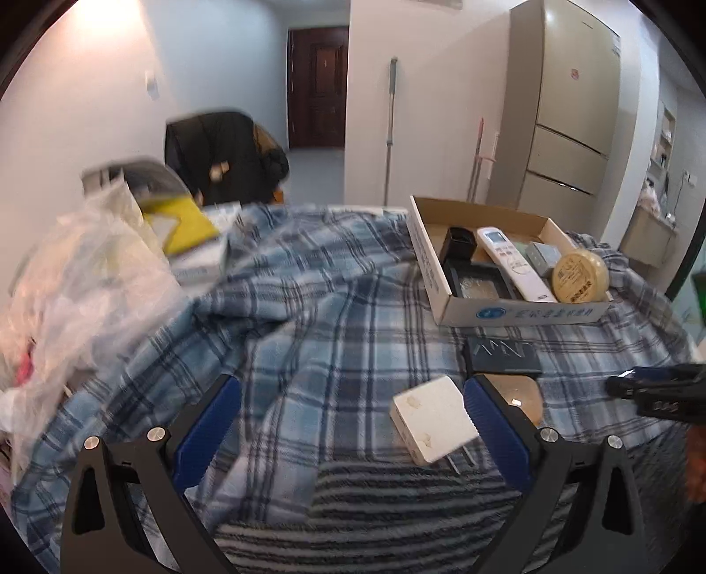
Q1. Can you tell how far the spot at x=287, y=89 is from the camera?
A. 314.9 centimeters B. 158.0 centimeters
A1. A

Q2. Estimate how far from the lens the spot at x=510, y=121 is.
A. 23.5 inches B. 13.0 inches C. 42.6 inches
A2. C

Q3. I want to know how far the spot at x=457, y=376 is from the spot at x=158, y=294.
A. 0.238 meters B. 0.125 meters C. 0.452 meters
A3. A

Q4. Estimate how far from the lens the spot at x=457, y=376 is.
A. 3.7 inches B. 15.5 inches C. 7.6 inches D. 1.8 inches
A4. C

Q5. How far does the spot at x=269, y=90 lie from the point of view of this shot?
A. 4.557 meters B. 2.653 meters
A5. B

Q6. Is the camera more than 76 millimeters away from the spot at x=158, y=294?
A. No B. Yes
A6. B

